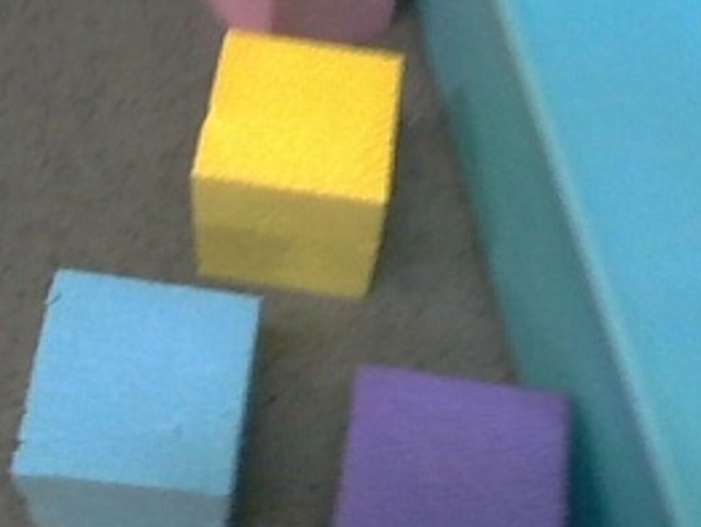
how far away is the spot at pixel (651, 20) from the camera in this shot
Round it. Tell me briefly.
The distance between the lens and the spot at pixel (651, 20) is 45 cm.
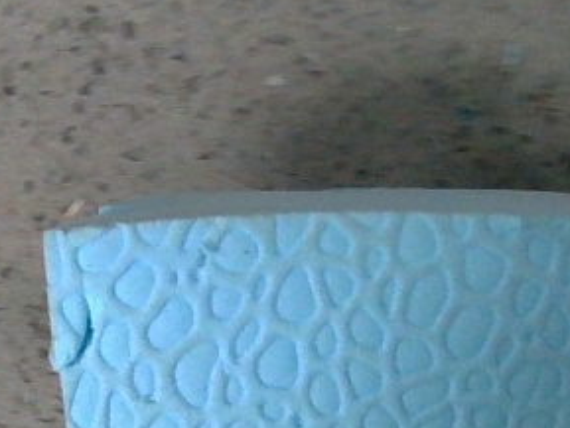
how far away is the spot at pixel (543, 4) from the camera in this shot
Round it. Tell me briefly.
The distance between the lens and the spot at pixel (543, 4) is 14 cm.
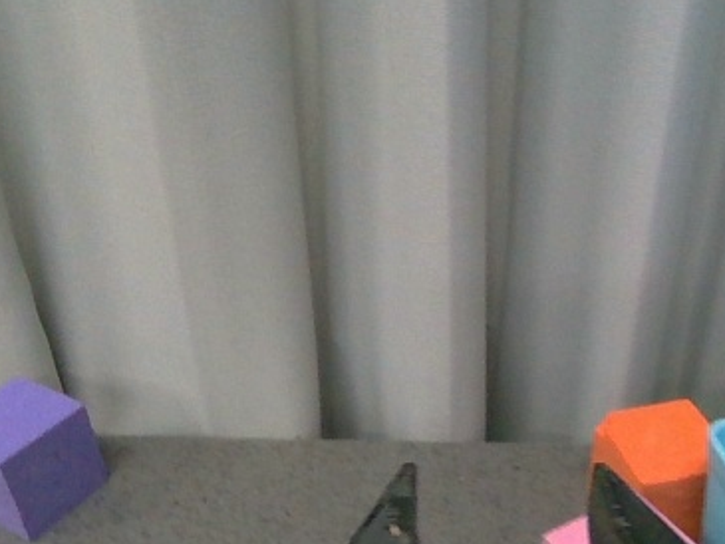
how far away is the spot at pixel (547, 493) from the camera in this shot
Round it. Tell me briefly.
The distance between the lens and the spot at pixel (547, 493) is 47 cm.
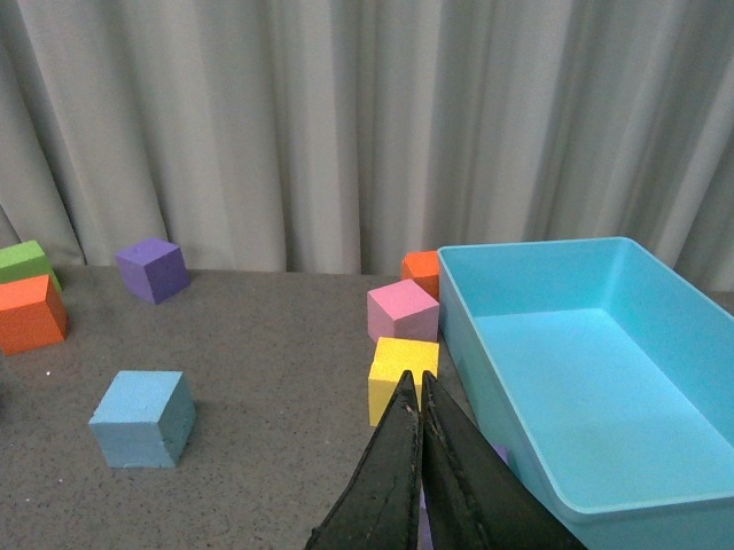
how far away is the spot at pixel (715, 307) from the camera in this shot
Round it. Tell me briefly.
The distance between the lens and the spot at pixel (715, 307) is 42 cm.
